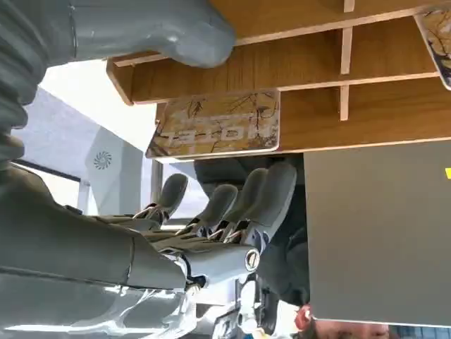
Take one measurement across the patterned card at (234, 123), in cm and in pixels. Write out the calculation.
True size ≈ 5.4 cm
Edges: (156, 130), (278, 120)
Apparent size = √((278 - 156)² + (130 - 120)²) = 122 px
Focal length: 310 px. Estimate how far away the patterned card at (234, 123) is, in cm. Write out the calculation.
Depth = focal length · true size / apparent size = 310 · 5.4 / 122 = 13.7 cm
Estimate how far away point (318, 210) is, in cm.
32.6
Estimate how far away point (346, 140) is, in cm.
15.3
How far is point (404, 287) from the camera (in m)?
0.281
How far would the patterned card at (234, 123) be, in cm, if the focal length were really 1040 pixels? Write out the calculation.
Depth = focal length · true size / apparent size = 1040 · 5.4 / 122 = 46.0 cm
